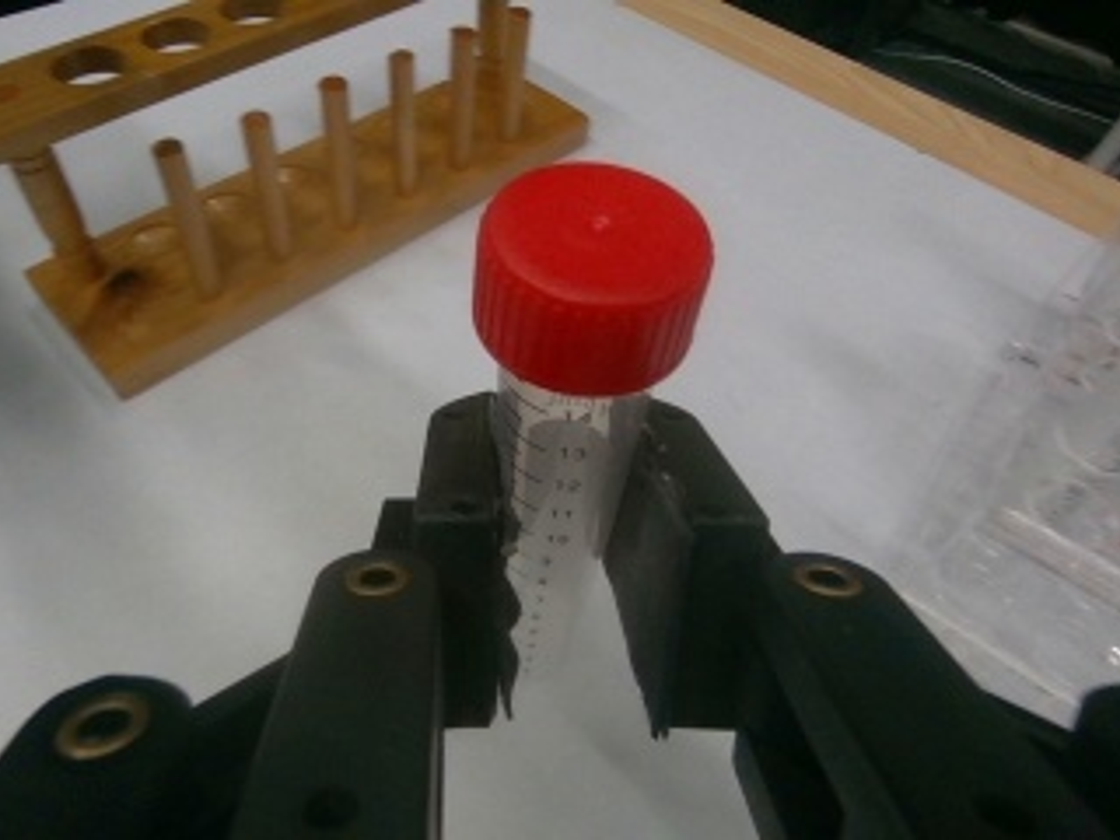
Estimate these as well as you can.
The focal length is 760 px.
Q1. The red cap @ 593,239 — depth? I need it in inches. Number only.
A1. 2

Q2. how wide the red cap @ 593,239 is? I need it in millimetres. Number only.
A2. 17

